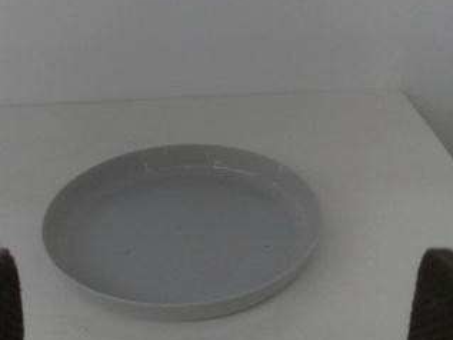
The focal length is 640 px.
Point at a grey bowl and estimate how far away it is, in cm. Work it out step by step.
Position in the image: (179, 230)
Edges: (43, 232), (317, 232)
Size in pixels = 317 − 43 = 274 px
True size ≈ 18.4 cm
Depth = focal length × true size / size in pixels = 640 × 18.4 / 274 = 43.0 cm
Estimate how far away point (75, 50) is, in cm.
62.4
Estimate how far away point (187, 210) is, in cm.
46.6
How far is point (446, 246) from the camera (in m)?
0.418
